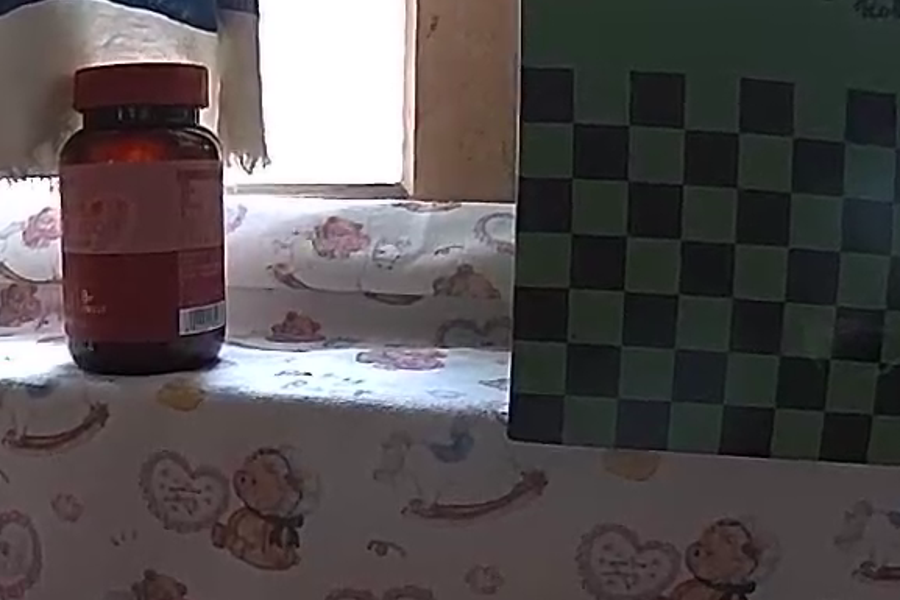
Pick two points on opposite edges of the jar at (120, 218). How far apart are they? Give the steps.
Real size ≈ 5.3 cm
Edge pixels: (63, 220), (223, 217)
Size in pixels = √((223 - 63)² + (220 - 217)²) = 160 px
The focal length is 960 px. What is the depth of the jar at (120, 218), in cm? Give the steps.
Distance from the camera = focal length × real size / size in pixels = 960 × 5.3 / 160 = 31.8 cm
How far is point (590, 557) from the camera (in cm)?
26.3
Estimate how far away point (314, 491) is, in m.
0.28
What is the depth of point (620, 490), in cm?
25.7
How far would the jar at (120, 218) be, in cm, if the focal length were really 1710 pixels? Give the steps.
Distance from the camera = focal length × real size / size in pixels = 1710 × 5.3 / 160 = 56.6 cm
